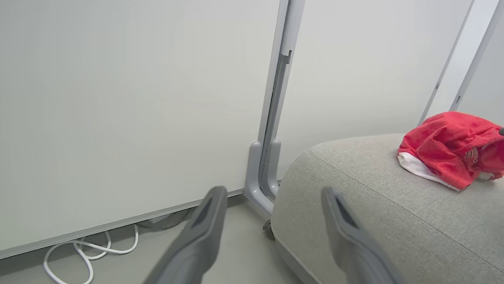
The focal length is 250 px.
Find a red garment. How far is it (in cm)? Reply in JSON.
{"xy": [457, 143], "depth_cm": 39.7}
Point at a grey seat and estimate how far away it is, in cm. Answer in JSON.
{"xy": [498, 247], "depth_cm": 30.1}
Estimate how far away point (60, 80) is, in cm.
40.2
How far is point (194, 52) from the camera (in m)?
0.521
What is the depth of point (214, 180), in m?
0.716
